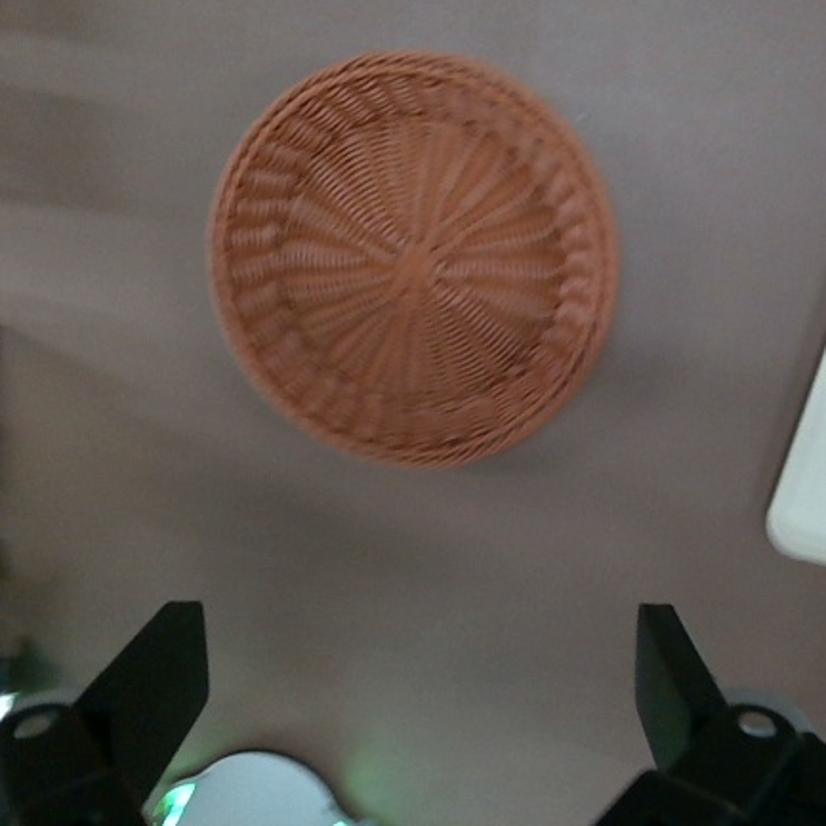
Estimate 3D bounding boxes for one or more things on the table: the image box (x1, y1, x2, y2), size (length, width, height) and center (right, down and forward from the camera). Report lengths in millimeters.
brown wicker basket: [210, 52, 618, 465]; [284, 283, 60]; [-1, -108, 549] mm

